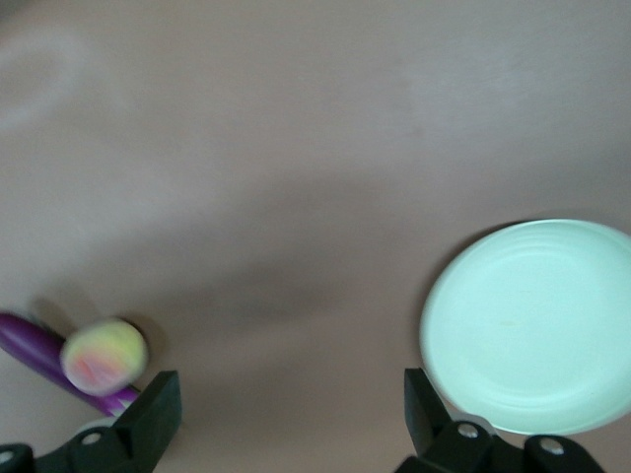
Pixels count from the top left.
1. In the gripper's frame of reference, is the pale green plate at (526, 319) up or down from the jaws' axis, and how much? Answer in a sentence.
Shift 48 millimetres down.
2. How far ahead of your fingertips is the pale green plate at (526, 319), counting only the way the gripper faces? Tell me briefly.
About 213 millimetres.
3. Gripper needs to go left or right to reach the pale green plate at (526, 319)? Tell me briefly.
My answer: right.
